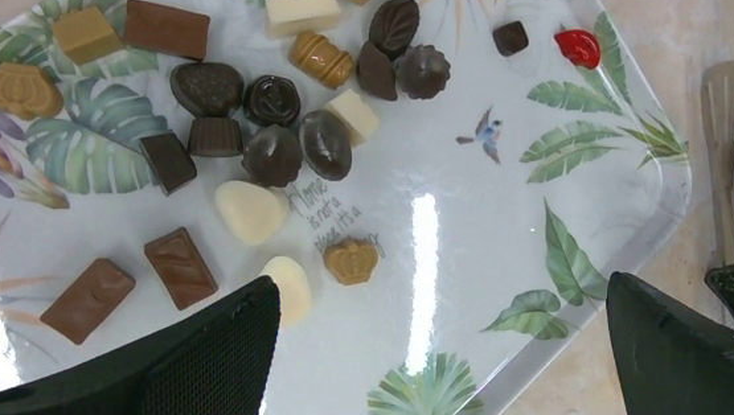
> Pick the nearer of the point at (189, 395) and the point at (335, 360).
The point at (189, 395).
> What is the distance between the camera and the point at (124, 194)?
11.5 inches.
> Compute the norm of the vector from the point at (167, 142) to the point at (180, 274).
2.5 inches.
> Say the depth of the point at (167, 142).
10.7 inches.
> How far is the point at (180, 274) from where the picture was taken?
11.2 inches.
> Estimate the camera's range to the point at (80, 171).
11.3 inches.
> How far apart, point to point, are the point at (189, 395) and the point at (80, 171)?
8.6 inches.
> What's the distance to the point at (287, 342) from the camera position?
12.2 inches.
